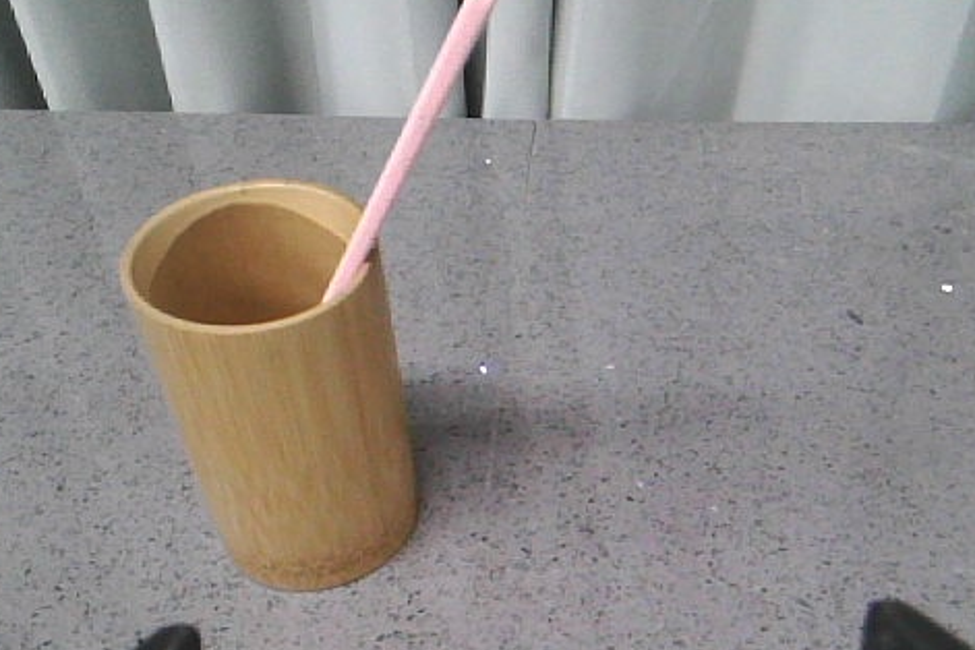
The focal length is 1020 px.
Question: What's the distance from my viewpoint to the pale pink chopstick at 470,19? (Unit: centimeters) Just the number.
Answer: 25.5

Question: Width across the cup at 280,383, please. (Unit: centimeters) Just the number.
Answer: 7.3

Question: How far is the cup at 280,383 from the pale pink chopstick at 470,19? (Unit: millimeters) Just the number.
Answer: 118

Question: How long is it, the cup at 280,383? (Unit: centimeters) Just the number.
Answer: 14.6

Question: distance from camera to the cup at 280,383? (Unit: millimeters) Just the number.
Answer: 305

